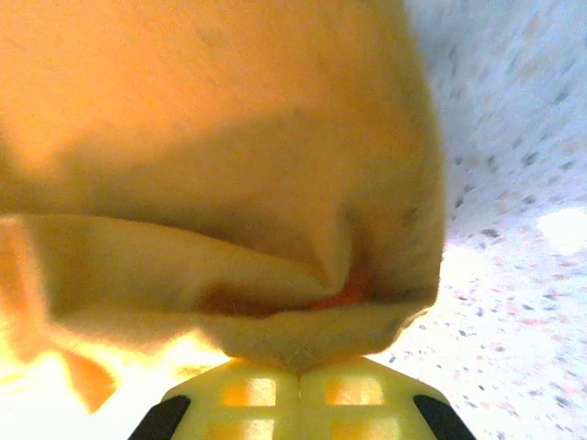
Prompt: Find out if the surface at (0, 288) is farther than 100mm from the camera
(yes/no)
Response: Yes.

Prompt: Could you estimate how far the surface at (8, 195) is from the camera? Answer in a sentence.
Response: In this image, the depth of the surface at (8, 195) is roughly 141mm.

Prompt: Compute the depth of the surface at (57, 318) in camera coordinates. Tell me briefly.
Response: The camera is separated from the surface at (57, 318) by 131mm.

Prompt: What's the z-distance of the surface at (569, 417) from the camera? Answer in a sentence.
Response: The camera sees the surface at (569, 417) at a depth of 121mm.

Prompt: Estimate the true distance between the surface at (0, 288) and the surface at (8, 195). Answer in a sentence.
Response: The 3D distance between the surface at (0, 288) and the surface at (8, 195) comes to 38mm.

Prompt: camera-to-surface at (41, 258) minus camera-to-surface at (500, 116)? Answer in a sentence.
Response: Relative to the camera, the surface at (41, 258) is deeper than the surface at (500, 116) by 36mm.

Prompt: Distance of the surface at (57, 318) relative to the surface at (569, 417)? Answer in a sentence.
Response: As the crow flies, the surface at (569, 417) to the surface at (57, 318) is 183mm.

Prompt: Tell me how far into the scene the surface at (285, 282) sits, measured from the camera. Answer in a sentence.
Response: From the look of it, the surface at (285, 282) is 113mm from the camera.

